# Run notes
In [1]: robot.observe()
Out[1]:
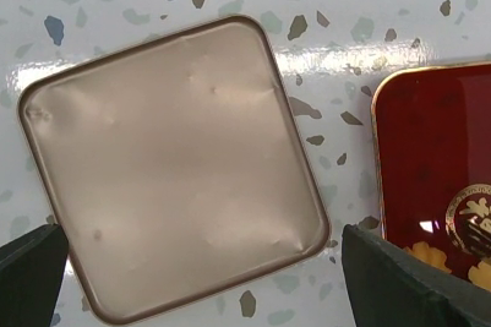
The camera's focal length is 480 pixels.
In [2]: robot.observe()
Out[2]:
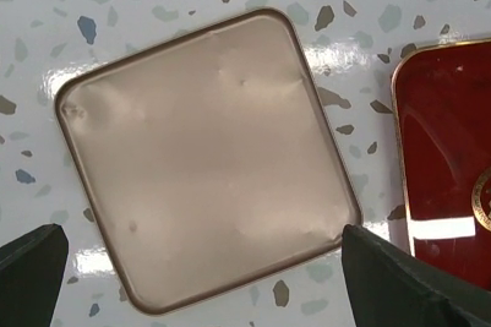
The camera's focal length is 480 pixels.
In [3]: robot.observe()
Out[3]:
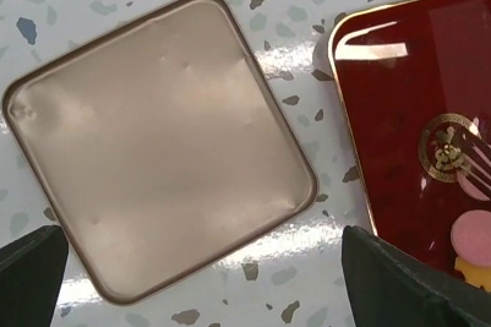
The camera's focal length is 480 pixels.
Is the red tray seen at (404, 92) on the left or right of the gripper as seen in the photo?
right
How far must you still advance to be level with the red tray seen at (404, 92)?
about 20.8cm
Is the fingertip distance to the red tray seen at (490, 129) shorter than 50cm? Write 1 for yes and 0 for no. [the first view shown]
1
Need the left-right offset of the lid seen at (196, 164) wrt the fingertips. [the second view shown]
left: 1.4cm
